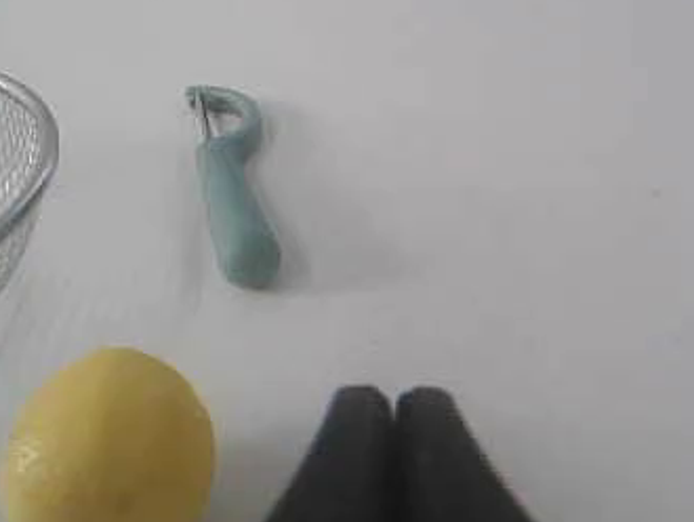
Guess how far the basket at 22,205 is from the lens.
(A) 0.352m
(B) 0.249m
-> A
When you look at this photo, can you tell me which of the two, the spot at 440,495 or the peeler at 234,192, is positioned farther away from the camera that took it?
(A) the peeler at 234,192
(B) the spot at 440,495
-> A
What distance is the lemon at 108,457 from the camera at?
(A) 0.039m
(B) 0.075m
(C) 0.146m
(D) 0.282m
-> D
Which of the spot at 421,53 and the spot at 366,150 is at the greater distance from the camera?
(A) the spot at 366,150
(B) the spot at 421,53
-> B
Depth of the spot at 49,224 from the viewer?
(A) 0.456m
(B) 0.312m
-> A
